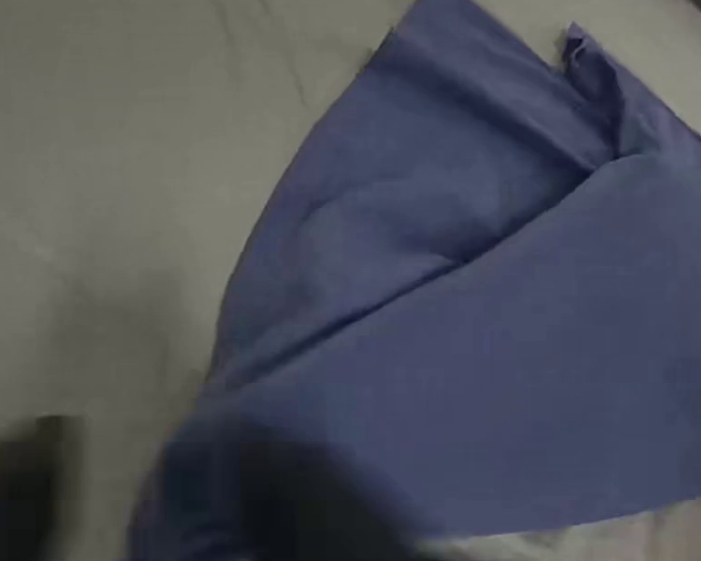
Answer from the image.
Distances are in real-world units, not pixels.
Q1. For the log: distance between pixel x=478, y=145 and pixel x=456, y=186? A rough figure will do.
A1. 6 cm

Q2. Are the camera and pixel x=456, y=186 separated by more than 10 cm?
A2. yes

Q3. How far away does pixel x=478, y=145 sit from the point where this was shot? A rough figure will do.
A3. 31 cm

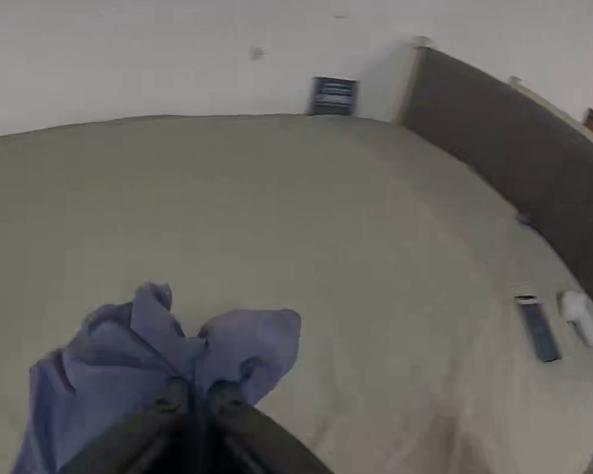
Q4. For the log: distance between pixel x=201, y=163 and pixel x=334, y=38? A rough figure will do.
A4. 66 cm

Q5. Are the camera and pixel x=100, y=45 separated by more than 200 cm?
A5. no

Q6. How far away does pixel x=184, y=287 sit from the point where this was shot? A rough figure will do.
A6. 43 cm

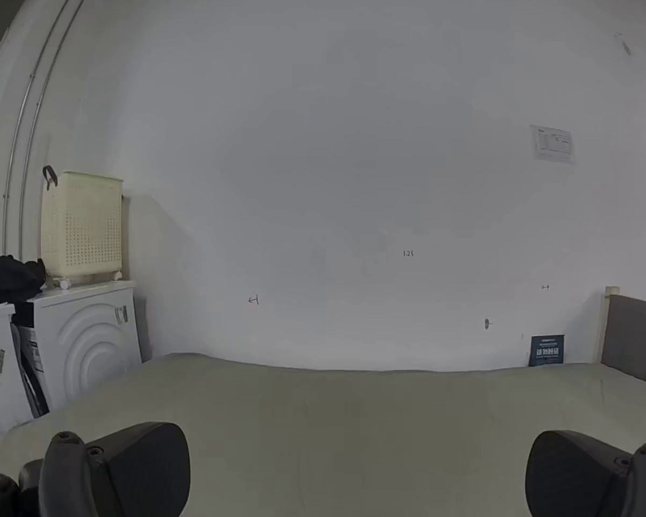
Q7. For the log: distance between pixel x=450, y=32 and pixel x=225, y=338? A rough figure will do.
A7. 174 cm

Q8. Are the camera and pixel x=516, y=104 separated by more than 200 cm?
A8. no

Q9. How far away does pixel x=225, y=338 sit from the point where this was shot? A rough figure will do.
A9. 130 cm

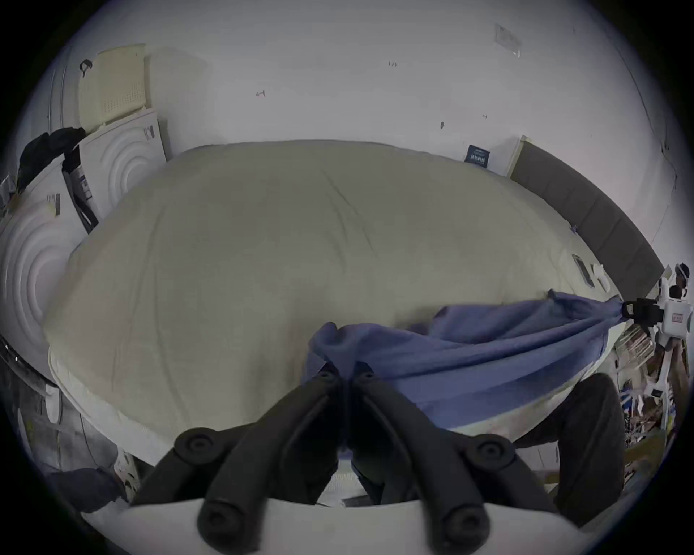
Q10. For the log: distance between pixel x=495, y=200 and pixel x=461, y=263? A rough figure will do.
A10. 49 cm

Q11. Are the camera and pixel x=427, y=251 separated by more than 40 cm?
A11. no

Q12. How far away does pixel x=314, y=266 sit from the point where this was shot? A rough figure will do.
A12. 27 cm

